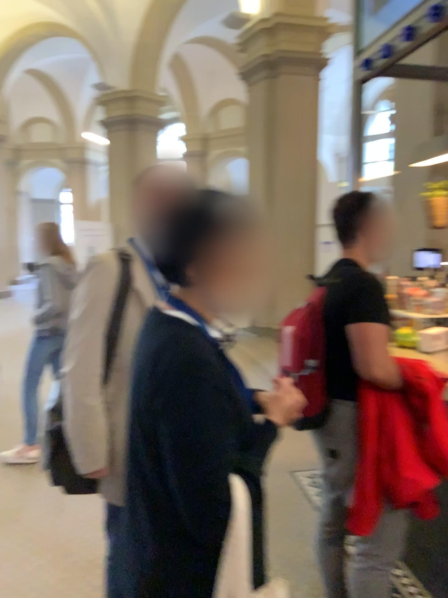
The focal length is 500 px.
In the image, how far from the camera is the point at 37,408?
345 centimetres

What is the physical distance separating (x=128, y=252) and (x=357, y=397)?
90cm

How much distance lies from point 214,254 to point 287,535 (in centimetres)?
213

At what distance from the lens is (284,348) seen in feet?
6.10

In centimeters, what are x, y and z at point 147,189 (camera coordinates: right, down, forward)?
(-24, -34, 156)

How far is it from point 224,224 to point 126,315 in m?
0.71

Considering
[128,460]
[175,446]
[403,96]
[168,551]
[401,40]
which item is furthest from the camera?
[403,96]

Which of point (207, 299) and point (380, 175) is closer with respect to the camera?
point (207, 299)

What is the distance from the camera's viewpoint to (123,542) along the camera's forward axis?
3.41 ft

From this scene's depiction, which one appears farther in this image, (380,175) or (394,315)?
(380,175)

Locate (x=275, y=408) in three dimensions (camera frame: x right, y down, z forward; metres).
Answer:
(0.11, 0.24, 1.07)

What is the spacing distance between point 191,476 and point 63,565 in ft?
6.28

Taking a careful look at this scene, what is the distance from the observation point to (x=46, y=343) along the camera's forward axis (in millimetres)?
3488

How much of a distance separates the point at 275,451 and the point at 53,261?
2.05 m

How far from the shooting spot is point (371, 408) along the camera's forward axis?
5.35 ft

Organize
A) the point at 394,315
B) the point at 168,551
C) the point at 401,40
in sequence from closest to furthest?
1. the point at 168,551
2. the point at 401,40
3. the point at 394,315

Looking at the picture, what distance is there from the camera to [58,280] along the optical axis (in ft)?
11.5

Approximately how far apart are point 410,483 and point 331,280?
70 cm

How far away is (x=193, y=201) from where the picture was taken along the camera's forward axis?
0.91m

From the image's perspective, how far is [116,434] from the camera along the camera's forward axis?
1.51 m

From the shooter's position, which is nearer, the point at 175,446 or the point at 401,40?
the point at 175,446

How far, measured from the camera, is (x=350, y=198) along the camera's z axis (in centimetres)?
184

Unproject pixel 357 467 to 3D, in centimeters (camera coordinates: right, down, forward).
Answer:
(43, 56, 164)
